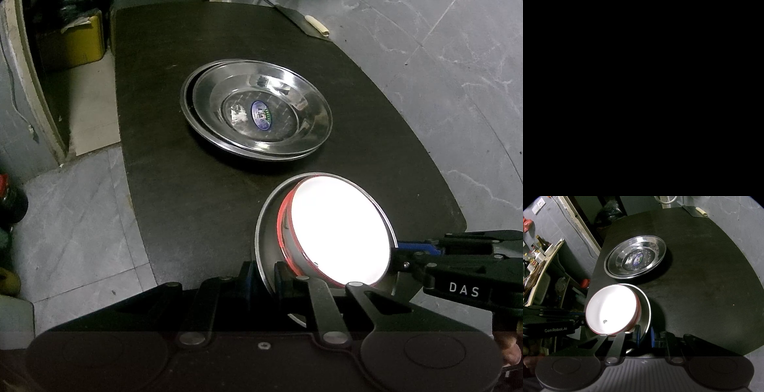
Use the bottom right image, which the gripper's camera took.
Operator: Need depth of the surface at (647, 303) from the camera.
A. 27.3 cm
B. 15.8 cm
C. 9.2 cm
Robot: B
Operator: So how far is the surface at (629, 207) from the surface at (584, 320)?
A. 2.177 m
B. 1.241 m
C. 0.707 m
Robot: B
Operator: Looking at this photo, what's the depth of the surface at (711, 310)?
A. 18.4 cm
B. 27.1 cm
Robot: A
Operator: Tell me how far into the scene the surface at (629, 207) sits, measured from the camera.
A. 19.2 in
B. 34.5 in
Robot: B
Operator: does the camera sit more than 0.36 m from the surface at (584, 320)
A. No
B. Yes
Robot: A
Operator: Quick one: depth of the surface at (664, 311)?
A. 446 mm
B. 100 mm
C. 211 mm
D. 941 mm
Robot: C
